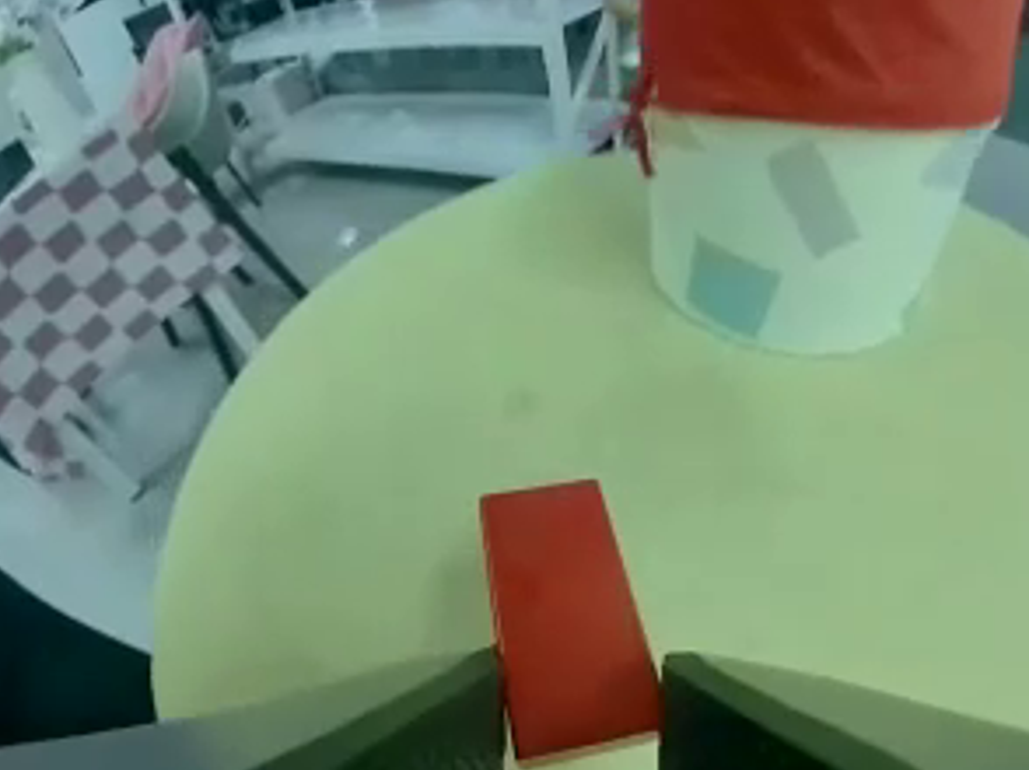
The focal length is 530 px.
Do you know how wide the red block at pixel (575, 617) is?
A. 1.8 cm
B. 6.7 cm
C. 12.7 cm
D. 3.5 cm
D. 3.5 cm
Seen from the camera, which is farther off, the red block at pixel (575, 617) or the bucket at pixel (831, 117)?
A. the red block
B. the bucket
B. the bucket
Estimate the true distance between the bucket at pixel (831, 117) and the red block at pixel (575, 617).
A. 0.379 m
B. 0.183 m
B. 0.183 m
